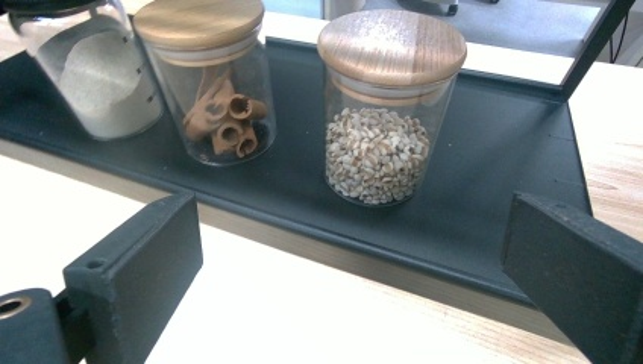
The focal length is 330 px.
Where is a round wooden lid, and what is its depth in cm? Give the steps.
Position in the image: (396, 49)
Endpoints: (319, 48), (466, 48)
Apparent size = 466 - 319 = 147 px
Physical size ≈ 6.3 cm
Depth = focal length * physical size / apparent size = 330 * 6.3 / 147 = 14.1 cm
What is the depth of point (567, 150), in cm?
22.3
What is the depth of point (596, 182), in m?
0.21
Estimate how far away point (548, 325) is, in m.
0.14
